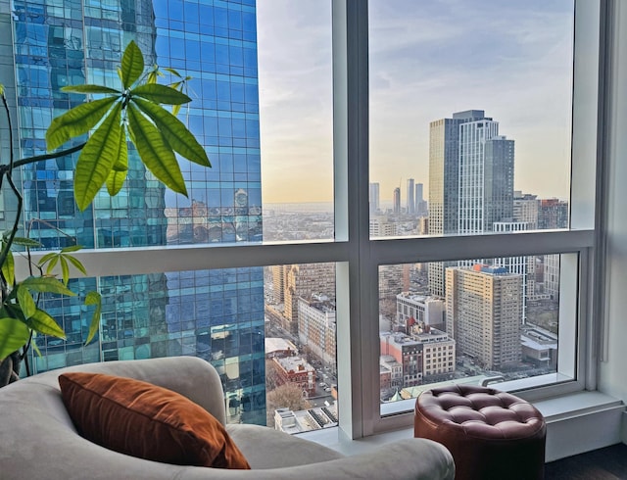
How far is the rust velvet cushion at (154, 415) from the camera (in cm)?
93.6
